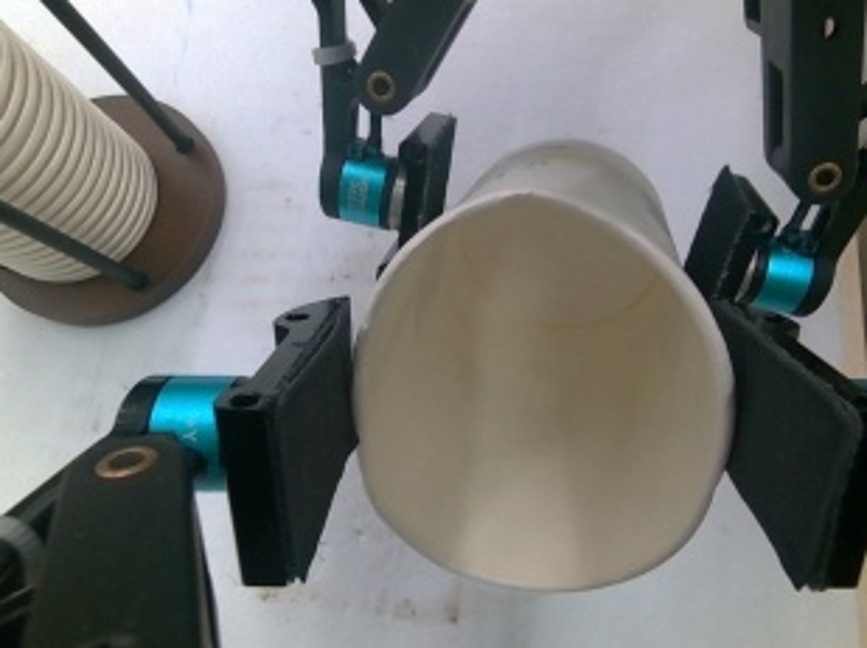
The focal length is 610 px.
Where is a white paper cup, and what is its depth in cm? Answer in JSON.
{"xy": [545, 408], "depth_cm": 12.8}
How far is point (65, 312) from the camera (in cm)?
25.1
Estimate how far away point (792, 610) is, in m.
0.21
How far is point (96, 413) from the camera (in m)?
0.25
